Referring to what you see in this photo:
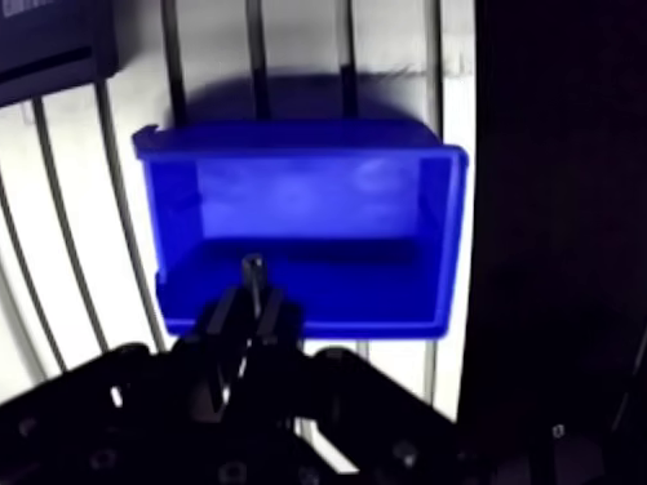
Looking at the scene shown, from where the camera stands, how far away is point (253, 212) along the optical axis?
1.003 feet

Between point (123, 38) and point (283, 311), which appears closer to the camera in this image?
point (283, 311)

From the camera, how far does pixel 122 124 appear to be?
0.282 metres

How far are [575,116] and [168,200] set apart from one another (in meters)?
1.214

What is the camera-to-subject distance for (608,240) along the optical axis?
52.29 inches

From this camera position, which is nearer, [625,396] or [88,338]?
[88,338]

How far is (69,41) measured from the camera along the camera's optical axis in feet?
0.829

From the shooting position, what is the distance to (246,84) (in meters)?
0.273

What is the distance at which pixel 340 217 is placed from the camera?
30.6 centimetres

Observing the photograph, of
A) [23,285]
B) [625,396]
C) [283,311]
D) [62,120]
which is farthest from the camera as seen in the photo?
[625,396]

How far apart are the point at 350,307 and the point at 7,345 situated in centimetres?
29.4

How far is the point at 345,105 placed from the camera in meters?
0.285

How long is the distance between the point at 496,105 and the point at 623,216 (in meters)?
0.553

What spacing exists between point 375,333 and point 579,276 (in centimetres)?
135.9

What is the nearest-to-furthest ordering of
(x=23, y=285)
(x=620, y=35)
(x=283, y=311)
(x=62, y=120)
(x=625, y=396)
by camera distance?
(x=283, y=311)
(x=62, y=120)
(x=23, y=285)
(x=620, y=35)
(x=625, y=396)

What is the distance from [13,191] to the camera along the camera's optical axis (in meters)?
0.300

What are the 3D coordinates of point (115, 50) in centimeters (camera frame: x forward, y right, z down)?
(26.0, -12.4, -11.4)

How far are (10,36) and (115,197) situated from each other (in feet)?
0.432

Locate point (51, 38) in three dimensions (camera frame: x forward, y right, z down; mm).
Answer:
(251, -168, -126)

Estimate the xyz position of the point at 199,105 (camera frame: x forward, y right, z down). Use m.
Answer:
(0.278, -0.073, -0.081)

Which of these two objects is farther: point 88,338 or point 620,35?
point 620,35

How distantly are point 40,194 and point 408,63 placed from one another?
0.256 metres

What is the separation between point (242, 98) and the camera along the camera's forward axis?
277 millimetres
